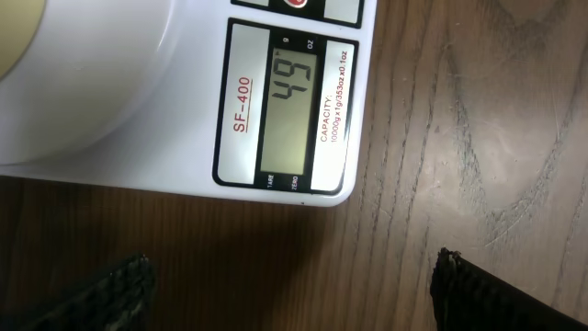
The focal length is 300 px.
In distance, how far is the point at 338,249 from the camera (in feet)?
0.496

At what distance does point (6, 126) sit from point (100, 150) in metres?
0.028

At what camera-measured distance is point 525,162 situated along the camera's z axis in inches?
6.07

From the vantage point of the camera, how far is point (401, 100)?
0.488 ft

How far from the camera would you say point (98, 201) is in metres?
0.144

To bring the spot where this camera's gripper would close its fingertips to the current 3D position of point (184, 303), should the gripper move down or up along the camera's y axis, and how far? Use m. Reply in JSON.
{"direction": "down", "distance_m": 0.035}

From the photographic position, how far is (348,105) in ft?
0.432

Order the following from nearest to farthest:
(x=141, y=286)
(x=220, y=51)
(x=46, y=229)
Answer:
(x=141, y=286)
(x=220, y=51)
(x=46, y=229)

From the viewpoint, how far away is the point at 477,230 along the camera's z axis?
155 mm

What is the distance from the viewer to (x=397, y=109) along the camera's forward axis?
5.86 inches

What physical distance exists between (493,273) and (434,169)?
0.065 meters

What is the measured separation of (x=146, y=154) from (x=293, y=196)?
62 mm

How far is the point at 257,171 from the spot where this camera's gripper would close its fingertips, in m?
0.047

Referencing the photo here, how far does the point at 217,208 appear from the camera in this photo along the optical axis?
5.78 inches

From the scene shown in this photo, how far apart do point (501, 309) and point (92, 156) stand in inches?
5.57

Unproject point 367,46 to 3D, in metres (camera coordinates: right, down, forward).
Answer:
(0.031, -0.053, 0.131)

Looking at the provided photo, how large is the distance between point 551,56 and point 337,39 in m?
0.116

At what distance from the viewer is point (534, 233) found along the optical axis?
15.6cm

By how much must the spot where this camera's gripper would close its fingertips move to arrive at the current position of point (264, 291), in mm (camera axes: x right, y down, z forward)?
(-15, 30, 55)

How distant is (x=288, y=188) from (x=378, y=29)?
0.090 metres

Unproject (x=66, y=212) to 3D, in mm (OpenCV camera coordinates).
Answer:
(-111, 23, 143)

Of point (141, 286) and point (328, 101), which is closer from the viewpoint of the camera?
point (141, 286)

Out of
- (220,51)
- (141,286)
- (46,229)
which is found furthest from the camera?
(46,229)

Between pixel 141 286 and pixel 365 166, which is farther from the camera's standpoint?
pixel 365 166

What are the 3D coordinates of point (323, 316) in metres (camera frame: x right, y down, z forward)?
(0.014, 0.077, 0.153)

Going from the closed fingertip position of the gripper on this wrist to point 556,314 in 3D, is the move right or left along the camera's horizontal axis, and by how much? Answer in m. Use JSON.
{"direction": "right", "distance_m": 0.054}

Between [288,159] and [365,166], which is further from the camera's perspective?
[365,166]
